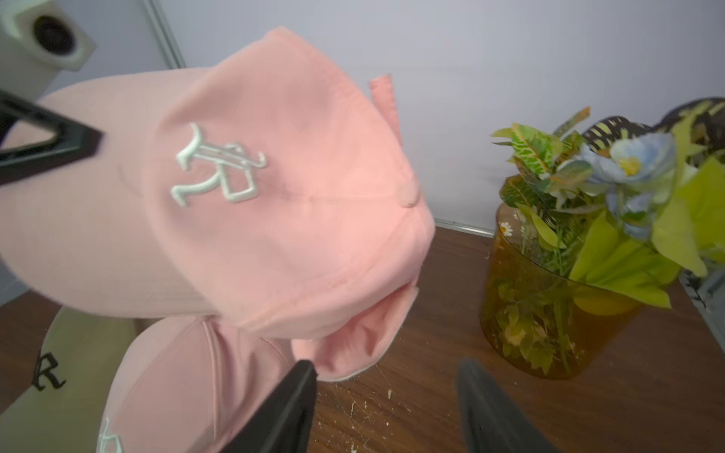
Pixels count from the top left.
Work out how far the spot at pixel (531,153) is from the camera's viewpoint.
23.7 centimeters
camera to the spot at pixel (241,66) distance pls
13.1 centimeters
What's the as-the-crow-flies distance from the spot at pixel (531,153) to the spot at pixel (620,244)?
9.8 centimeters
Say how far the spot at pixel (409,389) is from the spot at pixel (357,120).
31.2 centimeters
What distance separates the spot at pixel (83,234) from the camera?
14.2 centimeters
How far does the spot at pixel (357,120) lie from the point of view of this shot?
13.7 centimeters
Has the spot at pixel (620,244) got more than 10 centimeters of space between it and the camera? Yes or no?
yes
